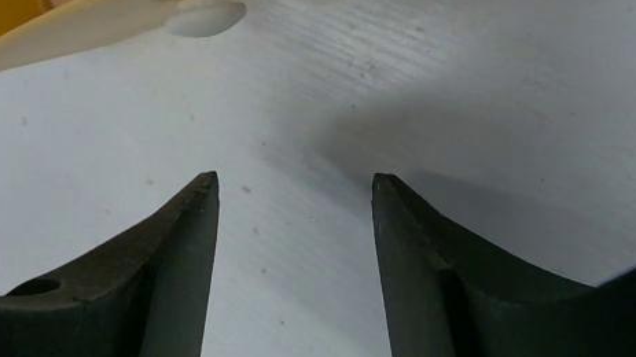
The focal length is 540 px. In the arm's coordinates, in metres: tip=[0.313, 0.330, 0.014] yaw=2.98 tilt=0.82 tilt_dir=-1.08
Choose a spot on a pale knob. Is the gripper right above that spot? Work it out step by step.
Pale knob: pixel (203, 19)
Spot straight below the gripper: (335, 164)
Error right in the image ≈ -0.021 m
Error up in the image ≈ 0.046 m
Image right, in the arm's axes = (cos(yaw), sin(yaw)) = (cos(2.98), sin(2.98)) = (-0.987, 0.161)
Image up, in the arm's axes = (-sin(yaw), cos(yaw)) = (-0.161, -0.987)
Move = error right × image right + error up × image up = -0.021 × (-0.987, 0.161) + 0.046 × (-0.161, -0.987) = (0.013, -0.049) m
New position = tip + move = (0.313, 0.330) + (0.013, -0.049) = (0.326, 0.281) m
Length of the move = √(0.013² + (-0.049)²) = 0.051 m
Lined up (within 0.02 m)? 0.051 ≥ 0.02, so no
